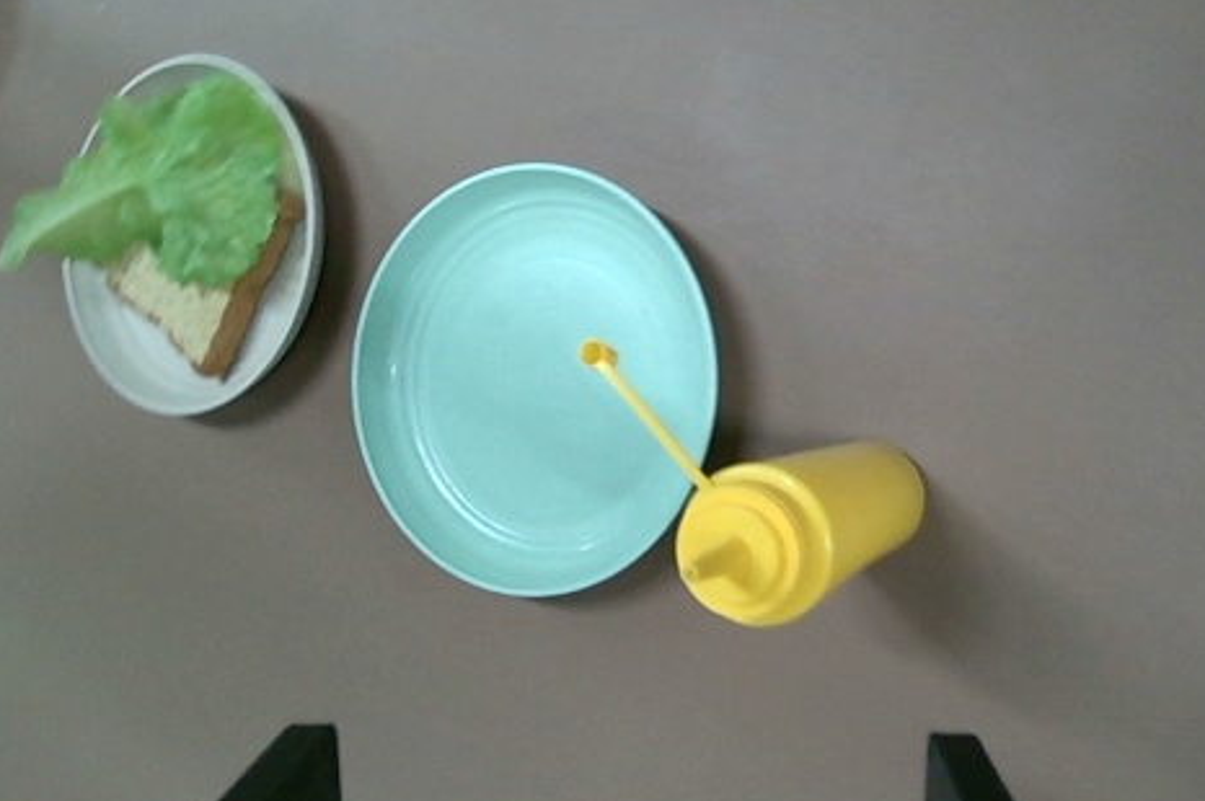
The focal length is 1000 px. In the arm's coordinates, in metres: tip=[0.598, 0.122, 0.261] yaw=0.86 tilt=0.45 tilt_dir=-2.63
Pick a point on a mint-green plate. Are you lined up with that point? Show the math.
Mint-green plate: at (508, 461)
Where the gripper would land: (943, 550)
Offset right in the picture ≈ -0.206 m
Offset up in the picture ≈ 0.035 m
Picture right, in the arm's axes = (cos(yaw), sin(yaw)) = (cos(0.86), sin(0.86)) = (0.652, 0.758)
Picture up, in the arm's axes = (-sin(yaw), cos(yaw)) = (-0.758, 0.652)
Move = offset right × picture right + offset up × picture up = -0.206 × (0.652, 0.758) + 0.035 × (-0.758, 0.652) = (-0.161, -0.133) m
Goal = tip + move = (0.598, 0.122) + (-0.161, -0.133) = (0.437, -0.011) m
Length of the move = √((-0.161)² + (-0.133)²) = 0.209 m
Lined up (within 0.02 m)? 0.209 ≥ 0.02, so no
